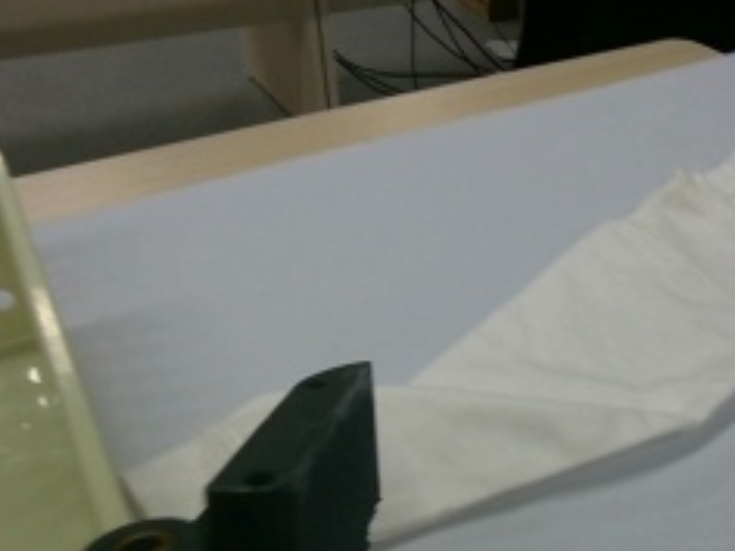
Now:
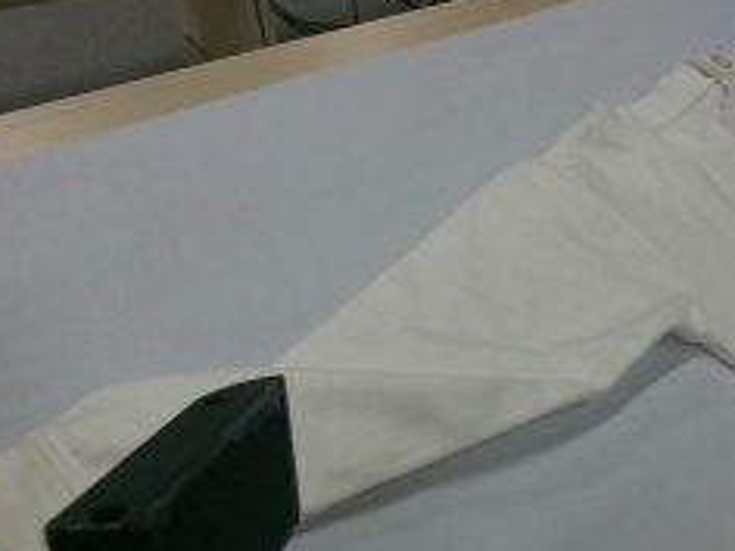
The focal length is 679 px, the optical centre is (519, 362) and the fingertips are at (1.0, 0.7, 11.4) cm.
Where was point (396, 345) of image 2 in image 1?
[513, 373]
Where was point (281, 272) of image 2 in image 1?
[407, 304]
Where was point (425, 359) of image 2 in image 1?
[540, 386]
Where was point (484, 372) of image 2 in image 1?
[592, 400]
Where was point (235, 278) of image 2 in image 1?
[366, 307]
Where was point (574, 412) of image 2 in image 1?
[673, 440]
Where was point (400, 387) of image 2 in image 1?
[526, 408]
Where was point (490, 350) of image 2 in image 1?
[596, 382]
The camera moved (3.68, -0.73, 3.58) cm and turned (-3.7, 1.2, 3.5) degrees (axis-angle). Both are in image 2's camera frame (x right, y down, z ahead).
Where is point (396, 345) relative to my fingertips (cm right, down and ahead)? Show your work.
Same point in image 1: (513, 373)
Lens distortion: small
Corrected for the turn = (513, 373) rotated by (3.7, -1.2, -3.5) degrees = (498, 330)
Parallax in x = 498 − 396 = 102 px
Pixels from centre = 498 − 519 = -21 px
Depth = (focal length × move right − pixels from centre × move ahead) / parallax = (679 × 3.68 − (-21) × 3.58) / 102 = (2498.72 − (-75.18)) / 102 = 2573.9 / 102 = 25.2 cm
Right of the camera = (x − centre x) × depth / focal length = (396 − 519) × 25.2 / 679 = -4.6 cm
Down from the camera = (y − centre y) × depth / focal length = (345 − 362) × 25.2 / 679 = -0.6 cm
From the fingertips = (right, down, depth) − fingertips = (-4.6, -0.6, 25.2) − (1.0, 0.7, 11.4) = (-5.6, -1.3, 13.8) cm
Is that point where the fingertips would close? no
